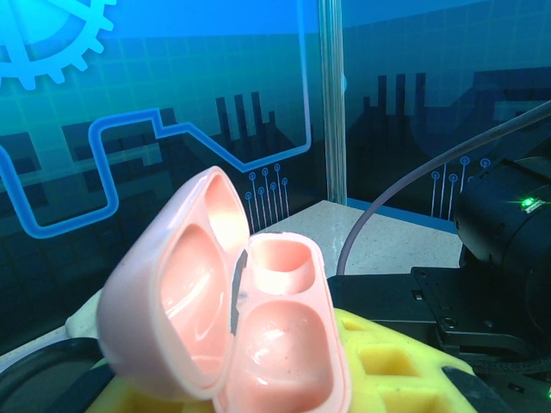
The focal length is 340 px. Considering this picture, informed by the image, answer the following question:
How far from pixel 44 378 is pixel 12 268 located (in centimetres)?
16.1

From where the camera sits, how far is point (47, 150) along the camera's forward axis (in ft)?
1.526

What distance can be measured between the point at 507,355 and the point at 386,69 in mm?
697

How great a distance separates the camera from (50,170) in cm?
47.2

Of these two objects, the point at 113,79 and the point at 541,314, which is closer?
the point at 541,314

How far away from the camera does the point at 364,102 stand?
782 millimetres

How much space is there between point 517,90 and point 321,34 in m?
0.418

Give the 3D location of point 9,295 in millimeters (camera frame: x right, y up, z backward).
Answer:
(-375, -126, -468)

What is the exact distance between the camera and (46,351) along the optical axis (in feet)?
1.392

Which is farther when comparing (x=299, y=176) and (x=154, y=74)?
(x=299, y=176)

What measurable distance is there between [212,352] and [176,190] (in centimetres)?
57.8

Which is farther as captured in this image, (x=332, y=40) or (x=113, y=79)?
(x=332, y=40)

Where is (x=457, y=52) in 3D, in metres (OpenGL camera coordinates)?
(0.335, 0.282, -0.610)

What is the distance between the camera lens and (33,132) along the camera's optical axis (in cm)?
45.0

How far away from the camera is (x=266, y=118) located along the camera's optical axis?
71.8cm

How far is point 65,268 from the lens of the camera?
20.07 inches

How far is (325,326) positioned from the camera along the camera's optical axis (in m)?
0.067
